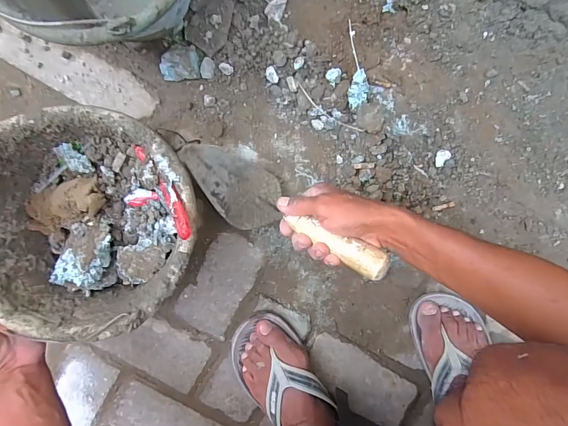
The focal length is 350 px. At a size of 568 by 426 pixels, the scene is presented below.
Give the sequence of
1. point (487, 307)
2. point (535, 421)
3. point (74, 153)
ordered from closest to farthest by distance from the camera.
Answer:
1. point (535, 421)
2. point (487, 307)
3. point (74, 153)

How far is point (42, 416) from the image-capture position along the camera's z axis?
377 millimetres

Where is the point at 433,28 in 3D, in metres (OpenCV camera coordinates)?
(0.214, -0.263, 0.505)

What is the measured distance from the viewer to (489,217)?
54.7 centimetres

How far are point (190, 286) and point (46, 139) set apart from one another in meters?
0.27

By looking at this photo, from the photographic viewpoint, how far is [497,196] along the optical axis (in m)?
0.54

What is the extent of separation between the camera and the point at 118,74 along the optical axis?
19.97 inches

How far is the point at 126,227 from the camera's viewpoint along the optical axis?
0.42m

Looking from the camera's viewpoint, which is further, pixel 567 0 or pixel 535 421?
pixel 567 0

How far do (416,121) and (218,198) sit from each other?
315mm

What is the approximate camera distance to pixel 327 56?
0.51 m

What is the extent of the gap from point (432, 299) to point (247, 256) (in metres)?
0.29

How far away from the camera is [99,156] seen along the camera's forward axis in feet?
1.30

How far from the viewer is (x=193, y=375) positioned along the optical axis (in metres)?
0.56

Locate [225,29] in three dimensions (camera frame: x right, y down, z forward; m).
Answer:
(-0.083, -0.257, 0.497)

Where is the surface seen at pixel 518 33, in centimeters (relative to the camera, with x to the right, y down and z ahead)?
(33.0, -25.2, 49.8)

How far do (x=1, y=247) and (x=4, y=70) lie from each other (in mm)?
273

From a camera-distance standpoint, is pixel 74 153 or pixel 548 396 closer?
pixel 548 396

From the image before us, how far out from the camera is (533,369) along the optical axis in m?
0.20

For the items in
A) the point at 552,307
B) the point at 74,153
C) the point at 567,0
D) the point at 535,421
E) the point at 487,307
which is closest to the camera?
the point at 535,421

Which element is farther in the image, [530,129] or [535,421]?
[530,129]

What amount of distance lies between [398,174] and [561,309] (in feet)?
0.86

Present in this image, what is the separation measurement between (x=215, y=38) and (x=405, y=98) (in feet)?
0.94
